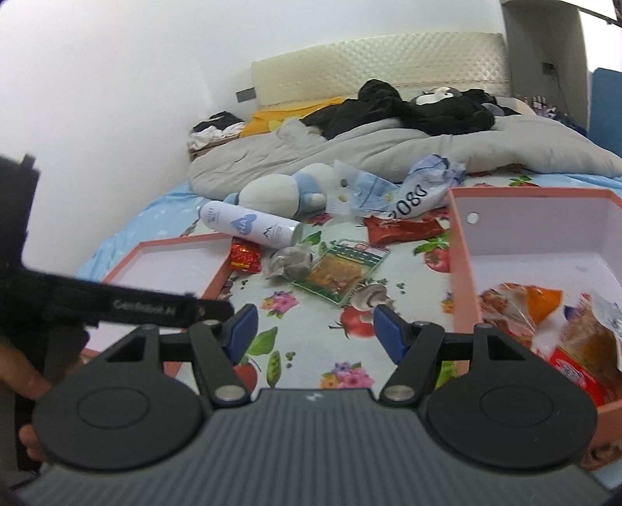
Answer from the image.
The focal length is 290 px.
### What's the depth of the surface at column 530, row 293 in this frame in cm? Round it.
26

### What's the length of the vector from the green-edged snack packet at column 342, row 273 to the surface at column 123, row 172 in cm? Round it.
151

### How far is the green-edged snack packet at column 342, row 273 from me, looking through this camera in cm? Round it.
44

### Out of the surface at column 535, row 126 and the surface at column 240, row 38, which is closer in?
surface at column 535, row 126

